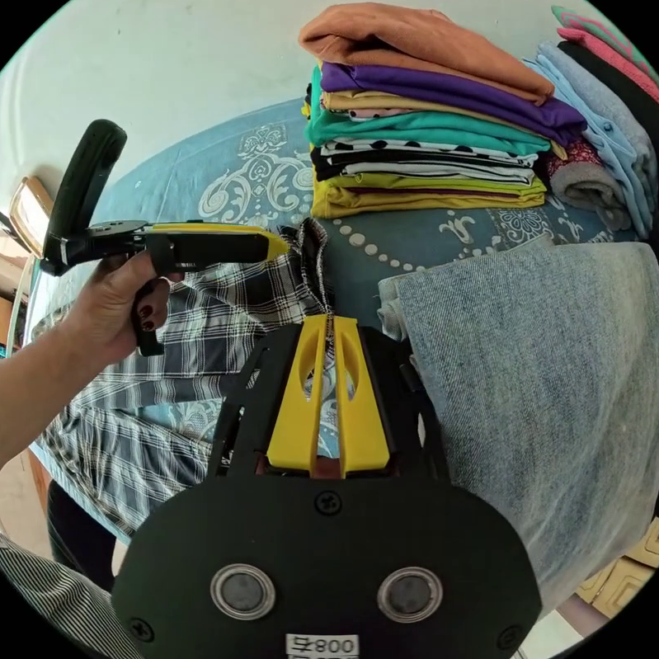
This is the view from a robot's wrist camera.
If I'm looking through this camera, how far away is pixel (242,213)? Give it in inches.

13in.

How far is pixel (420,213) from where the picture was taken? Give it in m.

0.27m.

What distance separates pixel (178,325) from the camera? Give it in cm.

28cm.

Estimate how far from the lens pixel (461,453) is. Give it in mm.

76mm.

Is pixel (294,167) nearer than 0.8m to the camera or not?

Yes.

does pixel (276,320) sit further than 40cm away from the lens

No.

